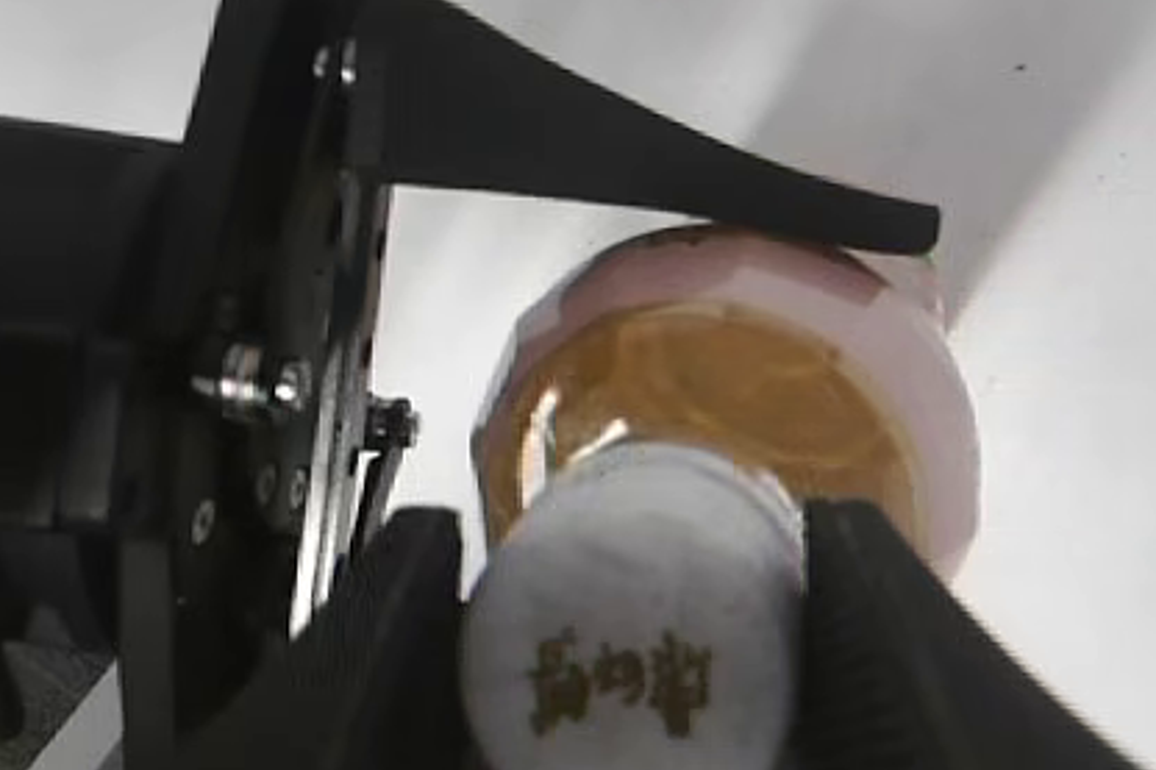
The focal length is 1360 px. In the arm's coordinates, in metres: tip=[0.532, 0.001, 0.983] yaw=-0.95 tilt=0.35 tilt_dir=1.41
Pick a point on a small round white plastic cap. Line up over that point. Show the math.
Small round white plastic cap: pixel (629, 676)
Going straight down, the gripper lands at: (637, 610)
Error right in the picture ~ 0.002 m
Error up in the picture ~ -0.001 m
Picture right, in the arm's axes = (cos(yaw), sin(yaw)) = (cos(-0.95), sin(-0.95)) = (0.582, -0.813)
Picture up, in the arm's axes = (-sin(yaw), cos(yaw)) = (0.813, 0.582)
Move = error right * picture right + error up * picture up = 0.002 * (0.582, -0.813) + (-0.001) * (0.813, 0.582) = (0.000, -0.002) m
Target = tip + move = (0.532, 0.001) + (0.000, -0.002) = (0.532, -0.001) m
Length of the move = sqrt(0.000**2 + (-0.002)**2) = 0.002 m
Lined up before the move (within 0.02 m)? 0.002 < 0.02, so yes
